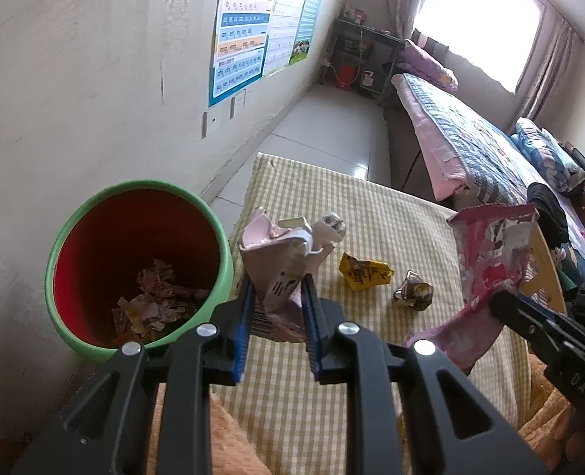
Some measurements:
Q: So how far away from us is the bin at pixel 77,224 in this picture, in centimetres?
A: 24.8 centimetres
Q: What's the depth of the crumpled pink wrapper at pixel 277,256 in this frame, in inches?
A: 4.1 inches
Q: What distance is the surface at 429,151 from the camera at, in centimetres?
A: 79.9 centimetres
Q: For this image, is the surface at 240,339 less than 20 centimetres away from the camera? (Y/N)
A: Y
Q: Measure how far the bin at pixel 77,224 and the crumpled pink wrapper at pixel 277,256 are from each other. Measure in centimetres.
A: 31.9 centimetres
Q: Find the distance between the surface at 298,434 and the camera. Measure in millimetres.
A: 193 millimetres
